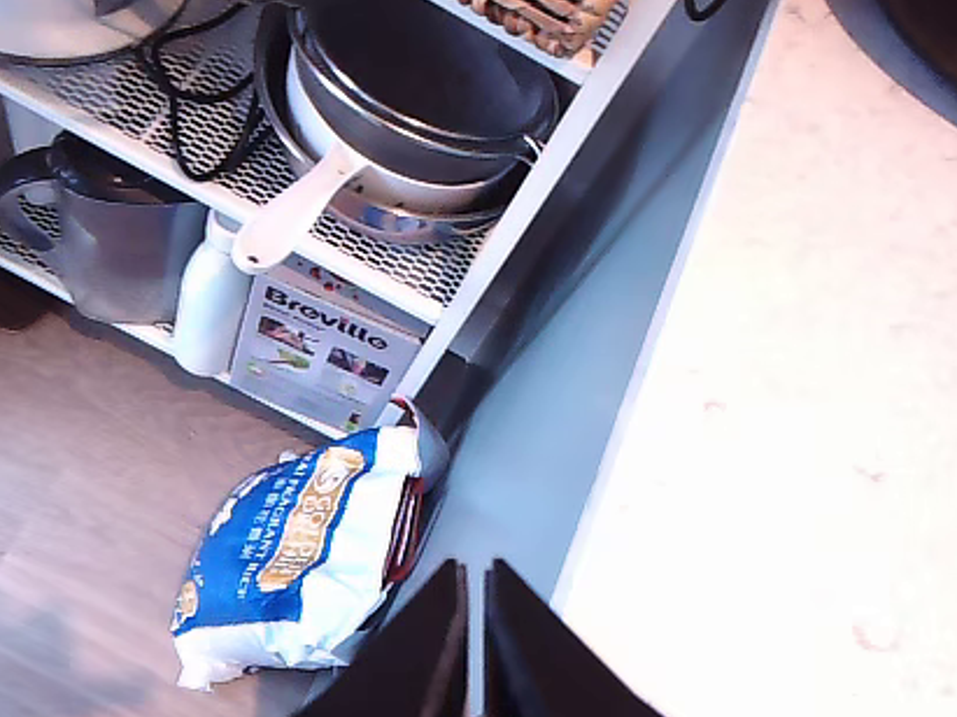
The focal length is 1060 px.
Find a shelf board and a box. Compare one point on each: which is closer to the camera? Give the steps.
Shelf board: at (108, 103), depth ~ 89.7 cm
Box: at (327, 352), depth ~ 105.4 cm
Compare the depths: 89.7 < 105.4
Closer to the camera: shelf board
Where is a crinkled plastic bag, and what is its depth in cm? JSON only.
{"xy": [306, 541], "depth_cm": 103.4}
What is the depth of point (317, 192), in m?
0.75
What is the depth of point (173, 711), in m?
1.14
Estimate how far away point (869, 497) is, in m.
0.42
